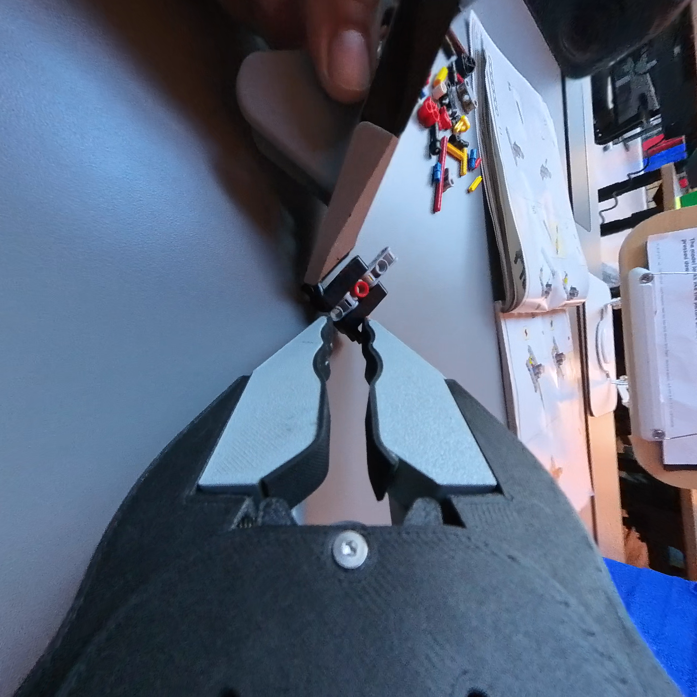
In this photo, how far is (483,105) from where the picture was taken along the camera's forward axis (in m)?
0.270

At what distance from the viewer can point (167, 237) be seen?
111 millimetres

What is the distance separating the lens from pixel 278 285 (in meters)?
0.139

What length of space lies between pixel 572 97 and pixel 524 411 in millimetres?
518

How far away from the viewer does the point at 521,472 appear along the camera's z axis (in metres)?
0.067

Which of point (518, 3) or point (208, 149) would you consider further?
point (518, 3)

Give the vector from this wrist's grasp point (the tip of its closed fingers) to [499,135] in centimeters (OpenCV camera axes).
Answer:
(13.8, -18.1, 11.4)

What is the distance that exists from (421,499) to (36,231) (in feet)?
0.433

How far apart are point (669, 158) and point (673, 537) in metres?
1.848

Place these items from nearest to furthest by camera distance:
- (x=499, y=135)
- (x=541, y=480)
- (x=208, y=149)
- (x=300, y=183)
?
(x=541, y=480) → (x=208, y=149) → (x=300, y=183) → (x=499, y=135)

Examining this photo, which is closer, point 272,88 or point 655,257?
point 272,88

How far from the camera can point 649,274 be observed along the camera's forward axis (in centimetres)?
34.4

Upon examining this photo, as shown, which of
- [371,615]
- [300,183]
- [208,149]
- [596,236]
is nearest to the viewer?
[371,615]

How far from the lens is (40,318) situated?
0.292 ft

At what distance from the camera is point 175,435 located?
0.358 ft

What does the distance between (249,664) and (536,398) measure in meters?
0.340

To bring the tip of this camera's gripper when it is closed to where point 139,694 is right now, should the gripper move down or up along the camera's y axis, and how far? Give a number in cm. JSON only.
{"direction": "down", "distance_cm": 5.7}

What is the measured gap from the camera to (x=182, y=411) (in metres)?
0.111

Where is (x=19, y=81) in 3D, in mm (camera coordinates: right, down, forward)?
(-100, -81, 88)

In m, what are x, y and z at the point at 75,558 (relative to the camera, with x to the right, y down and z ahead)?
(-0.085, 0.065, 0.091)

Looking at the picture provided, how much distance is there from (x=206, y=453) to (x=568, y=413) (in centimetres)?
42.9

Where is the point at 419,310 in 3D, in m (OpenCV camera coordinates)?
(0.049, -0.026, 0.203)

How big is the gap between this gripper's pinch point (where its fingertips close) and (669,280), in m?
0.435

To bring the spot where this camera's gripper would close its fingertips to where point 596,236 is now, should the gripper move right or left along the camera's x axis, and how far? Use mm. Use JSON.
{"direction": "right", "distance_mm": 443}

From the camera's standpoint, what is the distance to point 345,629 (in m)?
0.041

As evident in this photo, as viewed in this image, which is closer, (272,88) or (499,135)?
(272,88)

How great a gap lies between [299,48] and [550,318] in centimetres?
35.5
